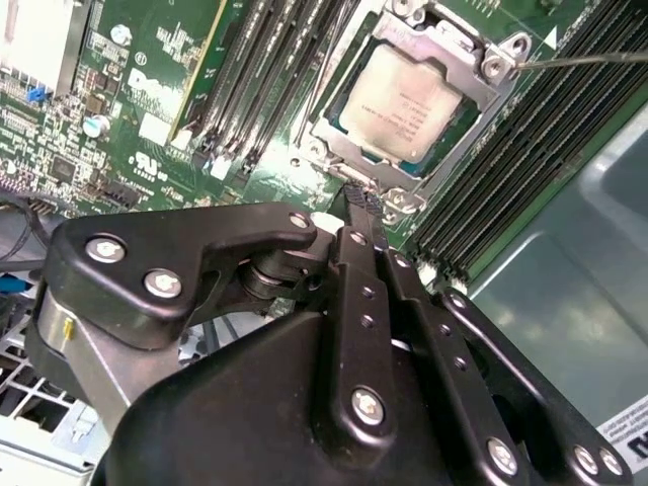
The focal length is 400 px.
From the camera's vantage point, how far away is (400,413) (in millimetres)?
74

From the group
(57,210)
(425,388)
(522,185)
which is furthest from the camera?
(57,210)

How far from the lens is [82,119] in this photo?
19.3 centimetres

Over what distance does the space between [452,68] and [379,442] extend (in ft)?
0.505

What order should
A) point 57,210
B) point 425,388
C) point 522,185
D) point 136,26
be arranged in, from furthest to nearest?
point 57,210
point 522,185
point 136,26
point 425,388

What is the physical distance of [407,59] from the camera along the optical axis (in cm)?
16.5

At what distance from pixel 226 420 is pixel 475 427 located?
42 millimetres

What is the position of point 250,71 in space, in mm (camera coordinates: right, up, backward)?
(-31, 74, -174)

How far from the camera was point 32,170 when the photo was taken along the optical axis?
0.208 meters

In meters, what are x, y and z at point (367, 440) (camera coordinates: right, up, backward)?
(0.006, -0.029, -0.057)

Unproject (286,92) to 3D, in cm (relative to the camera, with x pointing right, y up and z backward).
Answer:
(-1.6, 6.6, -17.9)

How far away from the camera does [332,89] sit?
17.7 centimetres

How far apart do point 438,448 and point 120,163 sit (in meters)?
0.196

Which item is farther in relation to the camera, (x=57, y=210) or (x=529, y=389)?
(x=57, y=210)

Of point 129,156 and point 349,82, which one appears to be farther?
point 129,156

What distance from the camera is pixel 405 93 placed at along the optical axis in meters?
0.171

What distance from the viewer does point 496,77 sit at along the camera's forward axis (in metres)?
0.168

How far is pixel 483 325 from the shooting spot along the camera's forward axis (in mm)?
113

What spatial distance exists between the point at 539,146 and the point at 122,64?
0.194 m

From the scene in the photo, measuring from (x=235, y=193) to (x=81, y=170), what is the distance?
0.265 ft

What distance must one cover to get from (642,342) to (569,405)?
2.32 inches

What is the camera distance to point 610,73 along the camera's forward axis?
16.6cm

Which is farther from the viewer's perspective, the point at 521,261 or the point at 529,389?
the point at 521,261
